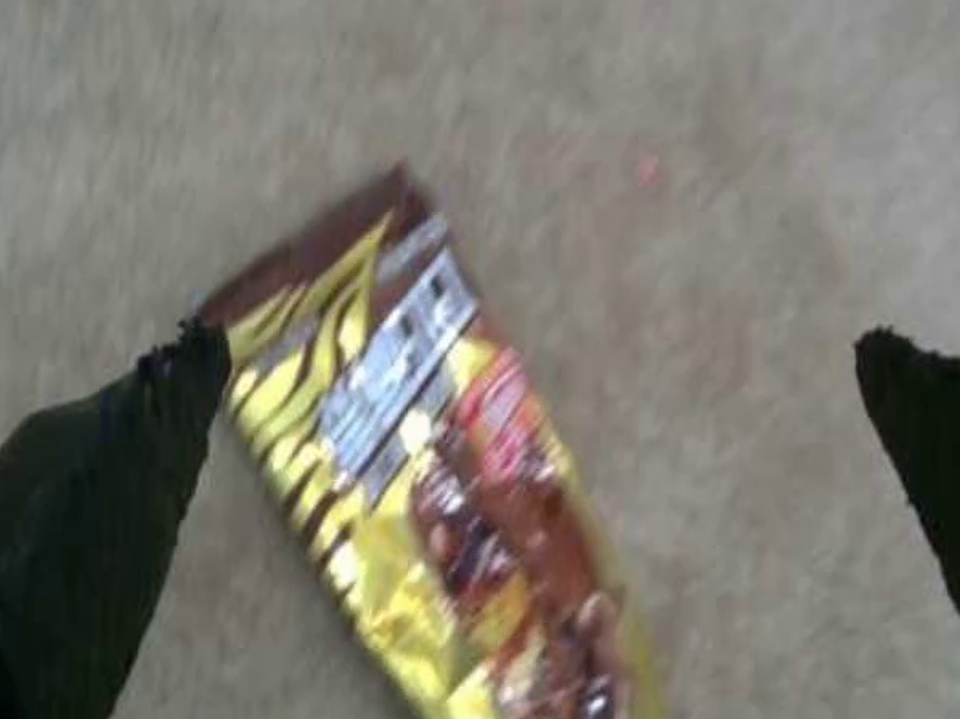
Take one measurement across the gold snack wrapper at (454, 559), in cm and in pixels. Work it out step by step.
Real span ≈ 6.8 cm
Edges: (351, 615), (582, 490)
Span in the image = sqrt((582 - 351)^2 + (615 - 490)^2) = 263 px
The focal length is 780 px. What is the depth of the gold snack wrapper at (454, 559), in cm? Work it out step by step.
Distance from the camera = focal length * real span / span in the image = 780 * 6.8 / 263 = 20.2 cm
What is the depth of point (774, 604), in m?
0.248
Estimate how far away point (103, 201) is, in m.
0.192
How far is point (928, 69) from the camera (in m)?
0.387
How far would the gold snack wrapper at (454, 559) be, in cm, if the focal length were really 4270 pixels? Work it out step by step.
Distance from the camera = focal length * real span / span in the image = 4270 * 6.8 / 263 = 110.4 cm
